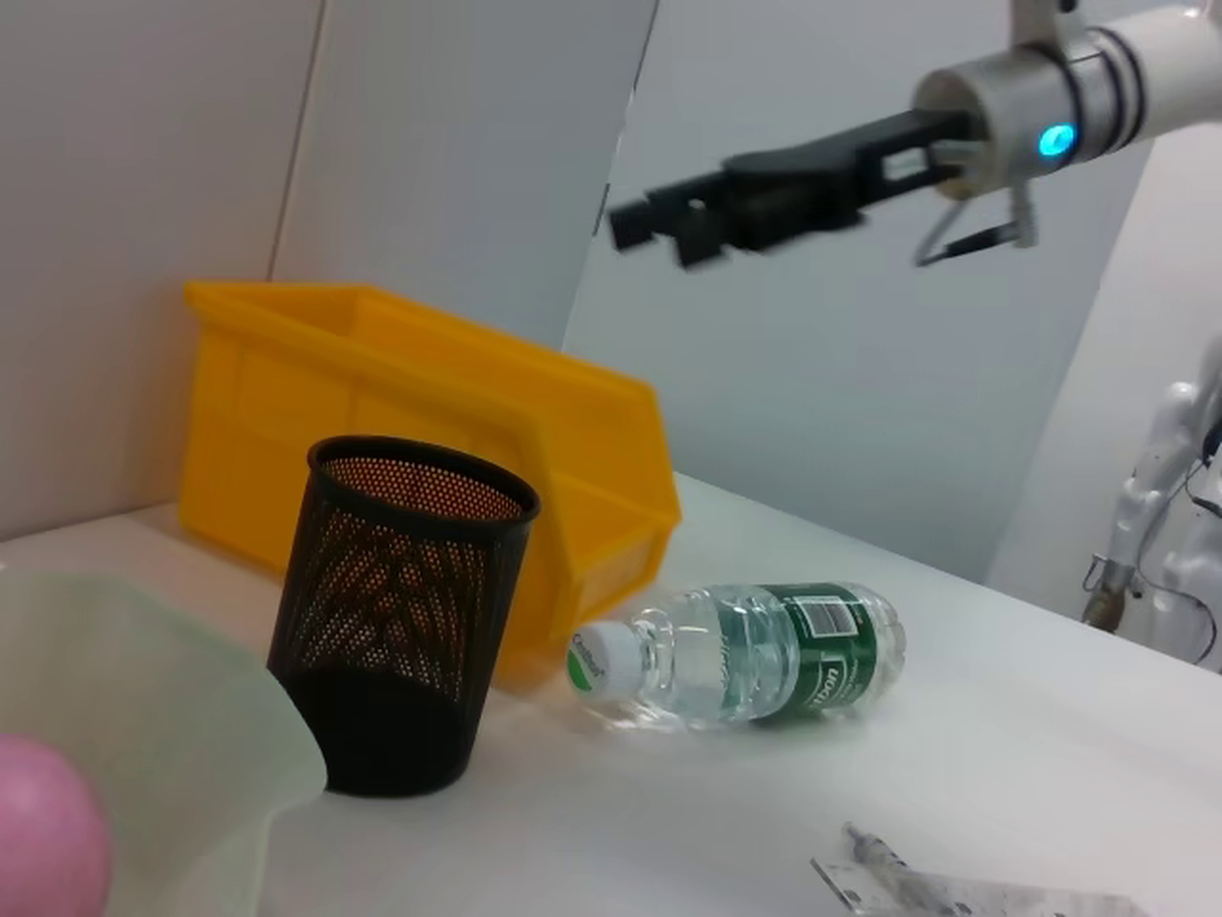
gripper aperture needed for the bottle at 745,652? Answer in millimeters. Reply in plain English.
The real-world width of the bottle at 745,652 is close to 57 mm.

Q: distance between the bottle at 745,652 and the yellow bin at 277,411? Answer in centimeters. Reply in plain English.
From the bottle at 745,652 to the yellow bin at 277,411 it is 23.2 cm.

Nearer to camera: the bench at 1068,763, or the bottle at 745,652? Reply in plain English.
Between the bench at 1068,763 and the bottle at 745,652, the one that comes first in depth is the bottle.

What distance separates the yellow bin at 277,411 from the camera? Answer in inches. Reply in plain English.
In camera coordinates, the yellow bin at 277,411 has a depth of 20.6 in.

